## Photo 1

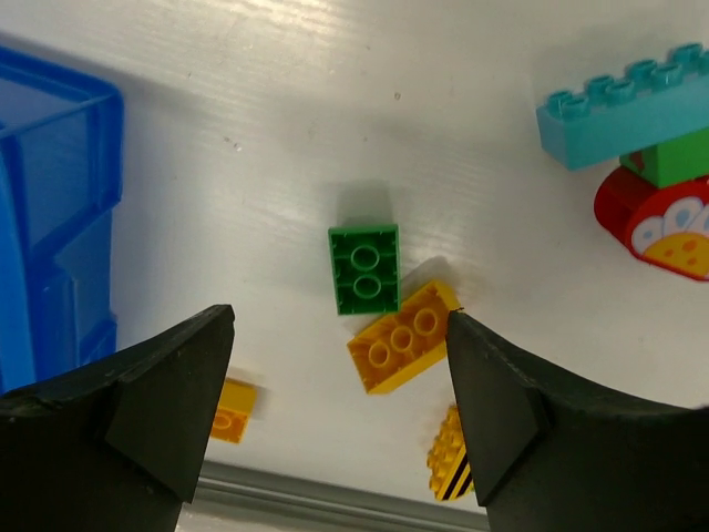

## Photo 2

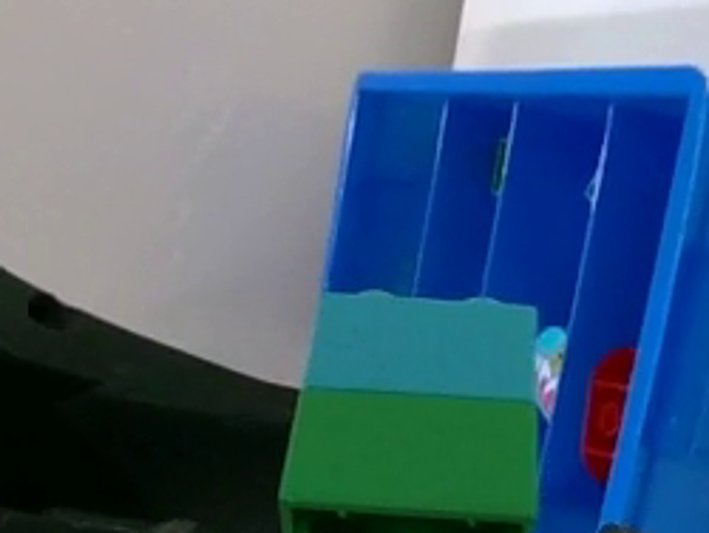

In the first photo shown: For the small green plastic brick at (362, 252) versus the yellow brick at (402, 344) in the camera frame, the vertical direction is up.
